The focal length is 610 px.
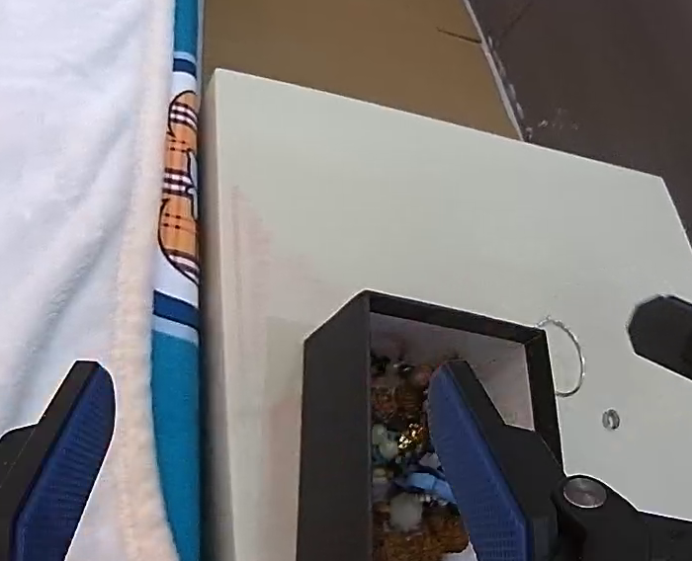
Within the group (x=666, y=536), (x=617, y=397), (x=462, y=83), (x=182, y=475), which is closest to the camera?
(x=666, y=536)

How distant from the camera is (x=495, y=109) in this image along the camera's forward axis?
1.267 m

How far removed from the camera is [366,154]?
1.216 feet

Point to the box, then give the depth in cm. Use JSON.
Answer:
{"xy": [333, 465], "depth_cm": 23.4}

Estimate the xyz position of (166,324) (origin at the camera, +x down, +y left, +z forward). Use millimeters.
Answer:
(21, 81, 268)

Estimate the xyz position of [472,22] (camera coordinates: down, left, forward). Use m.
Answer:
(-0.638, -0.332, 1.415)

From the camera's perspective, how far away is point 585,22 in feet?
3.586

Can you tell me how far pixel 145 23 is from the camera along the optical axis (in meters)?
0.337

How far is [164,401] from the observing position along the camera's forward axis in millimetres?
251

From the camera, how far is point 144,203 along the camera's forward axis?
28.3 cm

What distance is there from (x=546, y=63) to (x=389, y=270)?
1.060 m

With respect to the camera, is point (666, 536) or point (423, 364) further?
point (423, 364)

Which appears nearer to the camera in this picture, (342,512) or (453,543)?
(342,512)

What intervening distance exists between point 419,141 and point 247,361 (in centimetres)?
20.3

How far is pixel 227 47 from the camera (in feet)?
3.288

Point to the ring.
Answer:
[610, 418]

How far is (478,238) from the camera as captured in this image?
15.13 inches

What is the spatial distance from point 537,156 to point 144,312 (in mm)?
331

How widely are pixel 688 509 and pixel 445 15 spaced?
1.288 m
